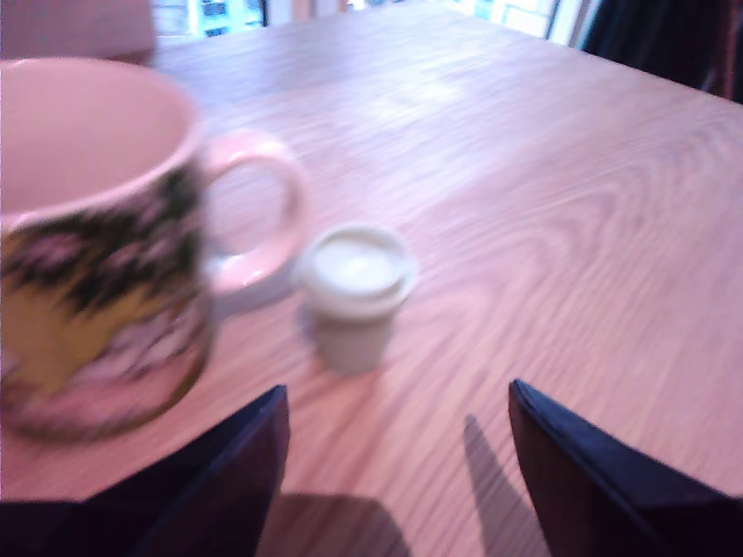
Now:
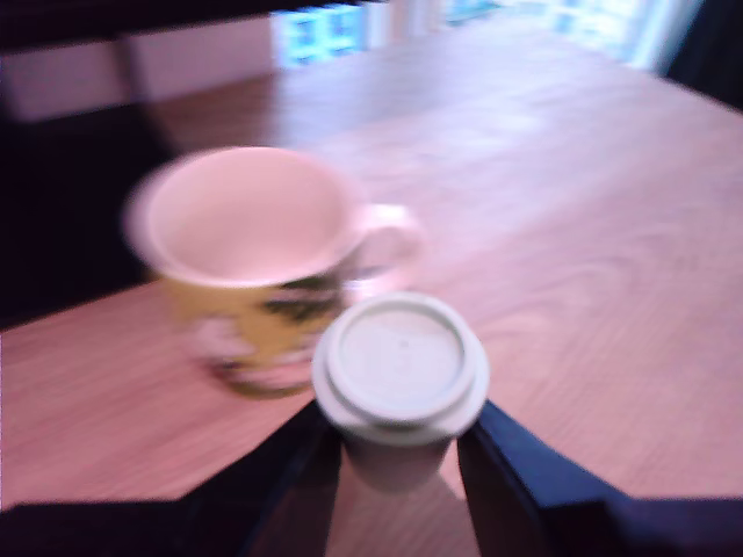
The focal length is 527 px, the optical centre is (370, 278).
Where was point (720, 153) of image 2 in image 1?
[652, 115]
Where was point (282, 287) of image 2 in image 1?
[48, 232]
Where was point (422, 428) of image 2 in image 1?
moved
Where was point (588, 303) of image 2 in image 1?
[529, 273]
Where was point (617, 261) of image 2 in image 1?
[557, 225]
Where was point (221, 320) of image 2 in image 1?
out of view
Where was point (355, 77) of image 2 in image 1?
[248, 51]
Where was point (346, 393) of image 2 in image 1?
moved
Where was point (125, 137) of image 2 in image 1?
out of view
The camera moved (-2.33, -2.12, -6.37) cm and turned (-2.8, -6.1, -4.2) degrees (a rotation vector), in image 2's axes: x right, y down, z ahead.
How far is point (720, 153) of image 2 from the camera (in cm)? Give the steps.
Match in image 1: (652, 115)
Lens distortion: small
Without the rotation = (652, 115) rotated by (2.8, 6.1, 4.2) degrees = (748, 99)
Disparity in y = 99 - 153 = -54 px
Pixels from centre = 99 - 278 = -179 px
Depth = (focal length · move down - pixels from centre · move ahead) / disparity = (527 · (-2.12) - (-179) · (-6.37)) / (-54) = (-1117.24 - 1140.23) / (-54) = -2257.47 / (-54) = 41.8 cm
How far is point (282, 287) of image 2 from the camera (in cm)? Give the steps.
Match in image 1: (48, 232)
Lens distortion: small
Without the rotation = (48, 232) rotated by (2.8, 6.1, 4.2) degrees = (124, 189)
Disparity in x = 124 - 282 = -158 px
Pixels from centre = 124 - 370 = -246 px
Depth = (focal length · move right - pixels from centre · move ahead) / disparity = (527 · (-2.33) - (-246) · (-6.37)) / (-158) = (-1227.91 - 1567.02) / (-158) = -2794.93 / (-158) = 17.7 cm
